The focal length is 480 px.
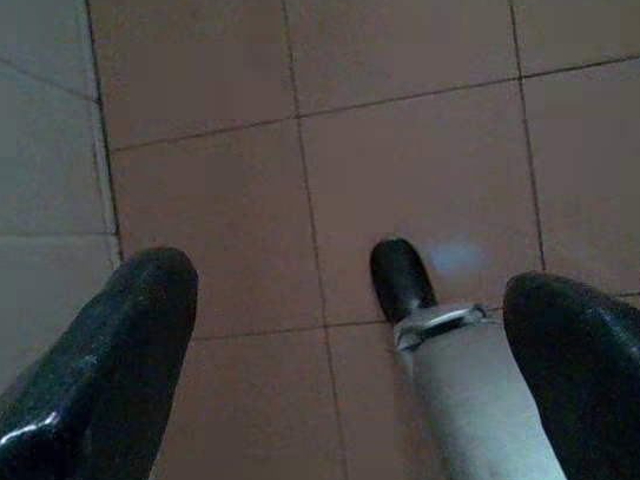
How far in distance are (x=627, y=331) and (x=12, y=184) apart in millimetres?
594

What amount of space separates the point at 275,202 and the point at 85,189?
0.258 meters

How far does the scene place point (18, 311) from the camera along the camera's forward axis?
500mm

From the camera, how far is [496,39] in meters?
0.618

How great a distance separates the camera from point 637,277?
1.944 feet

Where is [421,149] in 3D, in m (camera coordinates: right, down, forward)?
(0.135, -0.121, 0.638)

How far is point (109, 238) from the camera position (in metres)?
0.683

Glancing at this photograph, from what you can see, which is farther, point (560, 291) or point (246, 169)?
point (246, 169)

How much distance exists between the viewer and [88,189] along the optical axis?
2.159 ft

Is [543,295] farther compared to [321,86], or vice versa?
[321,86]

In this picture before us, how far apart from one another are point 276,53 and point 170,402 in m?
0.649

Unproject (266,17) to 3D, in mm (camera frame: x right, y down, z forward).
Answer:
(-74, -310, 669)

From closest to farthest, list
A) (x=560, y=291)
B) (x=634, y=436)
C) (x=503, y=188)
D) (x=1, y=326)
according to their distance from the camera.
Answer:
(x=634, y=436) → (x=560, y=291) → (x=1, y=326) → (x=503, y=188)

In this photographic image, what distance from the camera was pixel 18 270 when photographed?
50.8 cm

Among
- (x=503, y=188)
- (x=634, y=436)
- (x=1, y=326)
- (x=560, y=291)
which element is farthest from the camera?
(x=503, y=188)

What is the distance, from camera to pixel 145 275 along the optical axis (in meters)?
0.082

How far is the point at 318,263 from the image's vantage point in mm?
667

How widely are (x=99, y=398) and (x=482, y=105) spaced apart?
0.643 m

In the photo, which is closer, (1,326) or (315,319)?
(1,326)

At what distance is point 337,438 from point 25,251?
46.1cm

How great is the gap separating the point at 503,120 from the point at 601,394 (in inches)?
24.05

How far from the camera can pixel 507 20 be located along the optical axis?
0.615 meters

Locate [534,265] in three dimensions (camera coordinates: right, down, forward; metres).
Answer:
(0.279, 0.034, 0.616)
